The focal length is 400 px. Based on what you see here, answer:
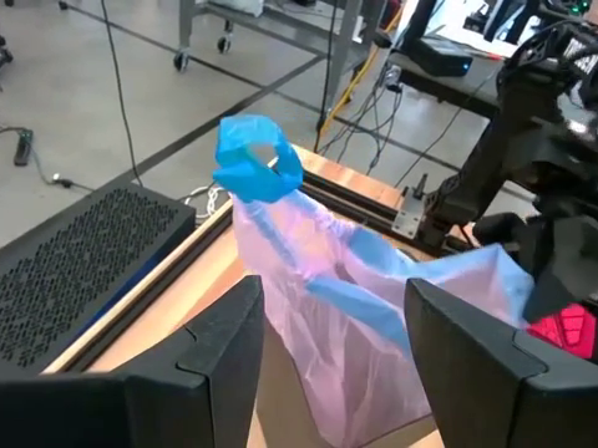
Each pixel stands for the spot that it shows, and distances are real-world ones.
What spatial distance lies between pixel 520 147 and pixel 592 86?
135mm

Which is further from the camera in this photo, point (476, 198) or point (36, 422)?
point (476, 198)

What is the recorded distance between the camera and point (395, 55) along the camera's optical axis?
3.502 feet

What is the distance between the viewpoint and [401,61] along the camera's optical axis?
3.451 ft

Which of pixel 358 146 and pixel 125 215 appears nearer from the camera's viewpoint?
pixel 125 215

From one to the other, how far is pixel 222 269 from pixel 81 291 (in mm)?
346

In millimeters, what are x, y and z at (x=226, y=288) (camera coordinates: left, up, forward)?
(121, -107, 677)

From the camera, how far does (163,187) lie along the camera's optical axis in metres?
2.018

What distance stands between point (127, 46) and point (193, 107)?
3.272 feet

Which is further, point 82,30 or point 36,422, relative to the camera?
point 82,30

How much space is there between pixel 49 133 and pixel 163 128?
1.931 feet

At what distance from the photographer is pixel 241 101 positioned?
287.7 cm

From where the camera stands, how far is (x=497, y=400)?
0.065 m

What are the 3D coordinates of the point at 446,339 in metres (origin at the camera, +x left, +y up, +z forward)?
(-0.030, -0.023, 0.081)

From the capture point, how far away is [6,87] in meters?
2.371

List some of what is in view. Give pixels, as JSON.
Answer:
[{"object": "pinkish bag", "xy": [333, 299]}]

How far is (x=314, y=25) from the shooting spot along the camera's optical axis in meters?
2.992

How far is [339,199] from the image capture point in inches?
35.40
